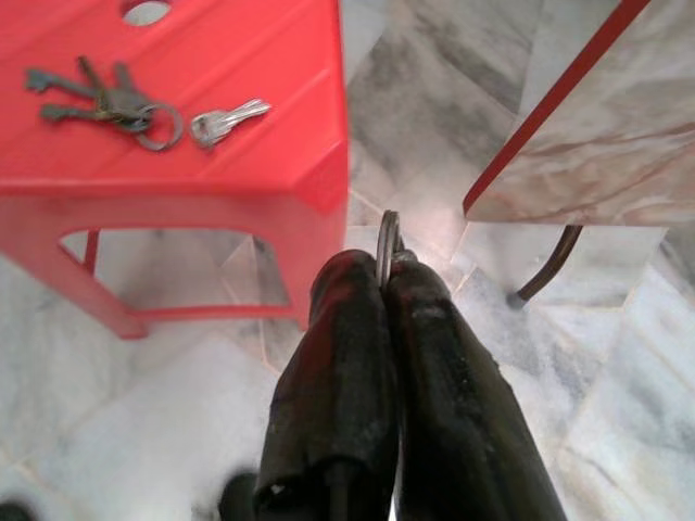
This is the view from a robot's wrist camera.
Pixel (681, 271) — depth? 81.5 centimetres
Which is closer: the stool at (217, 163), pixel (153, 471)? the stool at (217, 163)
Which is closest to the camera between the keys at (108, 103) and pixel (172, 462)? the keys at (108, 103)
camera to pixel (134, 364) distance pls 63.0 centimetres
